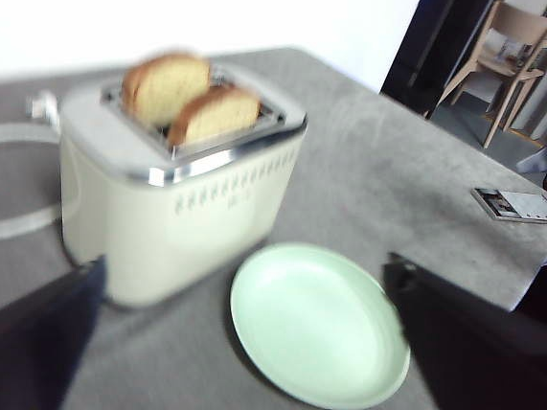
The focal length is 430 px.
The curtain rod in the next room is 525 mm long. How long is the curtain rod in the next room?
The curtain rod in the next room is 525 mm long.
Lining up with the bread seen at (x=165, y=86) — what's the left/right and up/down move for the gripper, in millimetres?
Left: 82 mm, up: 8 mm
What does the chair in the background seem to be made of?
Light-coloured wood.
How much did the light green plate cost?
The photo doesn't show what the plate cost, so I can't tell.
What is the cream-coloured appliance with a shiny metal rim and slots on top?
It is a toaster.
